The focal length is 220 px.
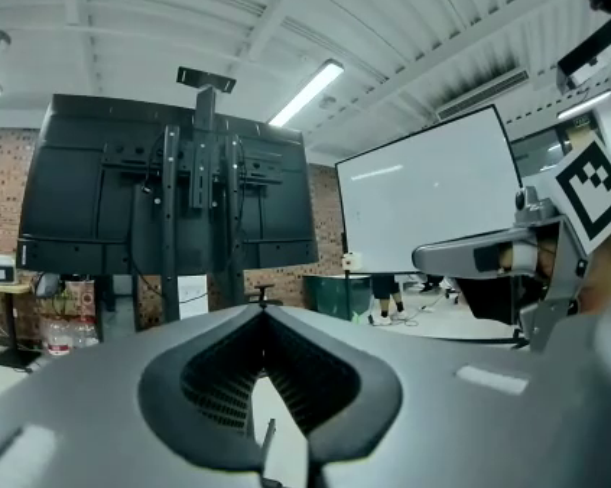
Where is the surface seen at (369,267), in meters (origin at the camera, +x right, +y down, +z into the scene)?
(0.449, 0.173, 1.583)

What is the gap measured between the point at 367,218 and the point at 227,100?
201.1cm

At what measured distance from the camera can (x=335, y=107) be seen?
2635mm

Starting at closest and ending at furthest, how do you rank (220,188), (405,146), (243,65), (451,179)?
1. (220,188)
2. (451,179)
3. (405,146)
4. (243,65)

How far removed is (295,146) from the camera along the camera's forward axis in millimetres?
1017

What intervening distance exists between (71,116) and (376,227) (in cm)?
177.2

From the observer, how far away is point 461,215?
118.9 cm

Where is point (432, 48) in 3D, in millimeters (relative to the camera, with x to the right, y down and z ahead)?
(1476, -1927, 1646)

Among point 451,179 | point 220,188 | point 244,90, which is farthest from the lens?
point 244,90

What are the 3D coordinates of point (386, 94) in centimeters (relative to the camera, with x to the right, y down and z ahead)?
(105.6, -172.2, 223.1)

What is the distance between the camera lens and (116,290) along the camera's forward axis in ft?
4.83

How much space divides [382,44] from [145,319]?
3.75m

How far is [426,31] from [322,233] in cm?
297.0

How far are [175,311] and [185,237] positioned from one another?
0.24 m

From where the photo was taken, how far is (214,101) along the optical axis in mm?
680

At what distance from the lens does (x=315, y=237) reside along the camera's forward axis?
3.378ft

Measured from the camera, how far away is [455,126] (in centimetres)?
112.4

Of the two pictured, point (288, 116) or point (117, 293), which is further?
point (288, 116)

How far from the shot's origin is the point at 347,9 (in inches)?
46.26

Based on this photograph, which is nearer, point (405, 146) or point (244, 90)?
point (405, 146)

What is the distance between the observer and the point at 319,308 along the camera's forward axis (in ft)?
10.08

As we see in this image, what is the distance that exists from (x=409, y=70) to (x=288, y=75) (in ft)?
4.60
